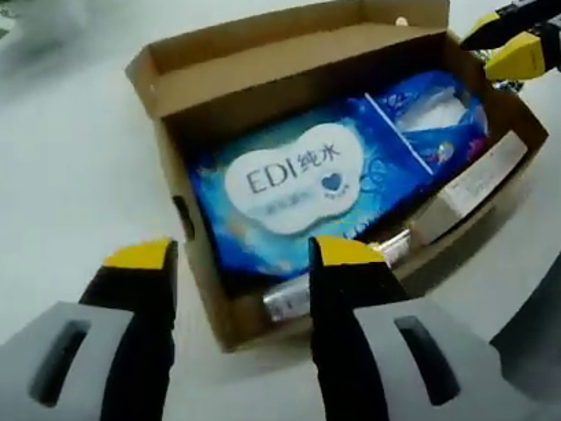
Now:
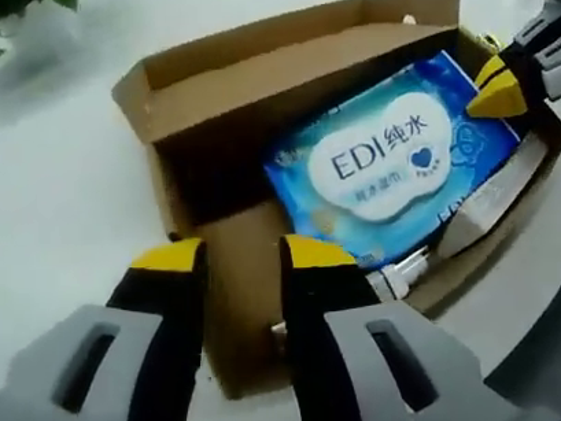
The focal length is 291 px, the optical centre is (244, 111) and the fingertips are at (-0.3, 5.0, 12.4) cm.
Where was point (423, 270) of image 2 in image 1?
[403, 253]
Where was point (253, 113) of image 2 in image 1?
[257, 96]
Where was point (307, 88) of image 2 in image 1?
[308, 77]
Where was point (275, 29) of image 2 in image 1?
[275, 23]
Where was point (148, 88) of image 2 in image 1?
[155, 70]
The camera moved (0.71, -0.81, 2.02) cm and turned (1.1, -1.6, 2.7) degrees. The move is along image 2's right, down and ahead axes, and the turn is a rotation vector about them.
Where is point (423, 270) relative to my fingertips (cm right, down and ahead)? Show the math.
Match in image 1: (403, 253)
Lens distortion: too large to triangulate
Depth ≈ 15.0 cm
Right of the camera ≈ 12.4 cm
Down from the camera ≈ 11.0 cm
Offset = (right, down, depth) - fingertips = (12.4, 11.0, 15.0) - (-0.3, 5.0, 12.4) = (12.7, 6.0, 2.6) cm
Would the fingertips close on that exact spot? no
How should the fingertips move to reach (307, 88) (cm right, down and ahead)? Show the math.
Match in image 1: (308, 77)
Lens distortion: small
Corrected for the turn = (308, 77) rotated by (-1.1, 1.6, -2.7) degrees = (315, 79)
Disparity in y = 79 - 88 = -9 px, too small to triangulate
Depth ≈ 19.5 cm
Right of the camera ≈ 4.4 cm
Down from the camera ≈ -1.6 cm
Offset = (right, down, depth) - fingertips = (4.4, -1.6, 19.5) - (-0.3, 5.0, 12.4) = (4.7, -6.6, 7.1) cm
Would the fingertips close on that exact spot? no
